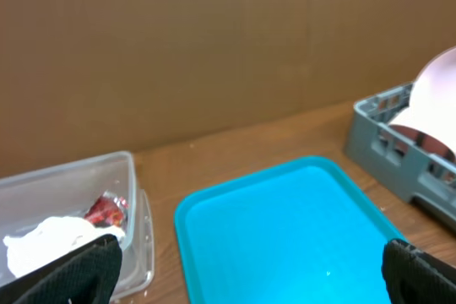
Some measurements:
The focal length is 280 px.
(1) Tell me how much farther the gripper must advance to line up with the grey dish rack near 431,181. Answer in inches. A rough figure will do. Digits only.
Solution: 11
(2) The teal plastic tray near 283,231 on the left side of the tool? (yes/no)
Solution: no
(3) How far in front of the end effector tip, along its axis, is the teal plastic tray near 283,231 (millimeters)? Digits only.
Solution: 261
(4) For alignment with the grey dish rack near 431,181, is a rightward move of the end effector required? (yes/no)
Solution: yes
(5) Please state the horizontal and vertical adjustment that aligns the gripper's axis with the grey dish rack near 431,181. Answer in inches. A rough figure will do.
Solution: right by 11 / down by 6
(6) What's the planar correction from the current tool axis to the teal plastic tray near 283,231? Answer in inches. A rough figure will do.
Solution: right by 2 / down by 9
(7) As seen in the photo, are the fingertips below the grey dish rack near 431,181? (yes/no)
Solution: yes
